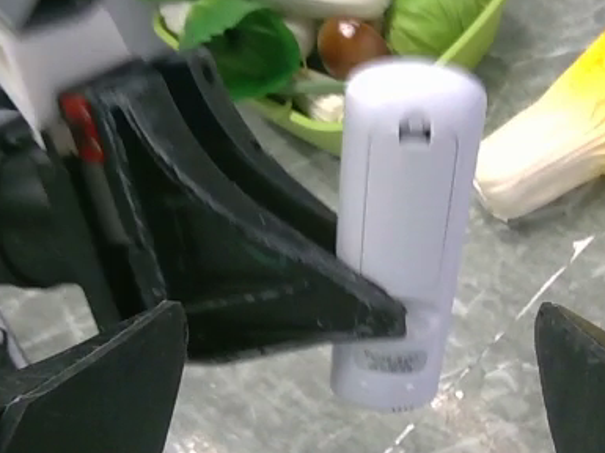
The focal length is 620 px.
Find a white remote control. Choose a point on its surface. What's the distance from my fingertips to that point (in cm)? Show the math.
Where the fingertips would meet: pixel (357, 317), depth ~ 14.9 cm
White remote control: pixel (415, 114), depth ~ 18.9 cm
Ahead = object depth - fingertip depth = 18.9 - 14.9 = 4.0 cm
Right of the fingertips ~ 1.6 cm
Down from the fingertips ~ -5.7 cm
Total distance = sqrt(ahead**2 + right**2 + down**2) = sqrt(4.0**2 + 1.6**2 + (-5.7)**2) = 7.1 cm
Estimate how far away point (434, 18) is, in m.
0.57
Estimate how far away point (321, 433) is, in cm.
48.5
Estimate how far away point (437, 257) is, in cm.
21.6
